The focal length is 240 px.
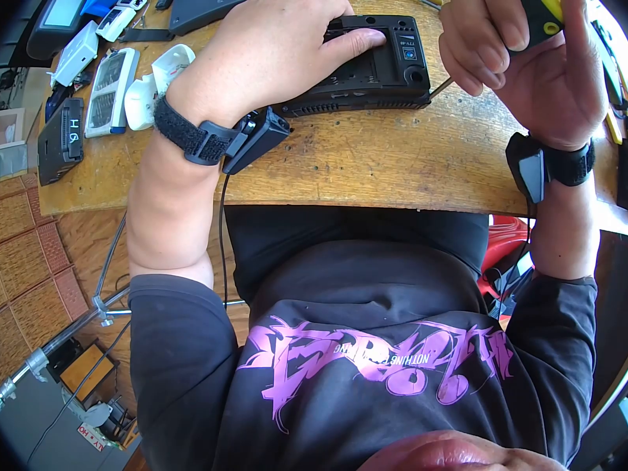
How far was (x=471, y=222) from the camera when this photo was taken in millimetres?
387

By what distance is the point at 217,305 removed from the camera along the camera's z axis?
283 millimetres

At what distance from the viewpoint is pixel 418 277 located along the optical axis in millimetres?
304

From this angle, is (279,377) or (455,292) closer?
(279,377)

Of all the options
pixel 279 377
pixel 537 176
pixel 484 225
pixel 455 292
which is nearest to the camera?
pixel 537 176

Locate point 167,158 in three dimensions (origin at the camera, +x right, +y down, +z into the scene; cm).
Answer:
(-11.0, -5.8, 15.1)

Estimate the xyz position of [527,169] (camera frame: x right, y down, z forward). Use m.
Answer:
(0.173, -0.054, 0.132)

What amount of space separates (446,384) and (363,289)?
16.0 cm

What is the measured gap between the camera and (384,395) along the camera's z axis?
0.191 m

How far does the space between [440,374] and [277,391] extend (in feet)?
0.598

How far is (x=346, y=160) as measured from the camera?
23.6cm

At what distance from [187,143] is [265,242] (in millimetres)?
306

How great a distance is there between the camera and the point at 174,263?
24.5 centimetres

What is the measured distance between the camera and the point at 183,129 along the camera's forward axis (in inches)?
5.20

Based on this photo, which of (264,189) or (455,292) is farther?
(455,292)

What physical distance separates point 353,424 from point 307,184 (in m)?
0.241

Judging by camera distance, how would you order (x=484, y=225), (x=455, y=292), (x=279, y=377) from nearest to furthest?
(x=279, y=377) → (x=455, y=292) → (x=484, y=225)

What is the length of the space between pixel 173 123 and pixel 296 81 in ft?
0.295

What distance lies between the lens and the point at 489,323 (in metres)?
0.255

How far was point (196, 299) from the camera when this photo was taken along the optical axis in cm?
25.3

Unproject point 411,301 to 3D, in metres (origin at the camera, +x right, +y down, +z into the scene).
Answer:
(0.125, 0.085, 0.283)

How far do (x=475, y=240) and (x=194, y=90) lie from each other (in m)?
0.483
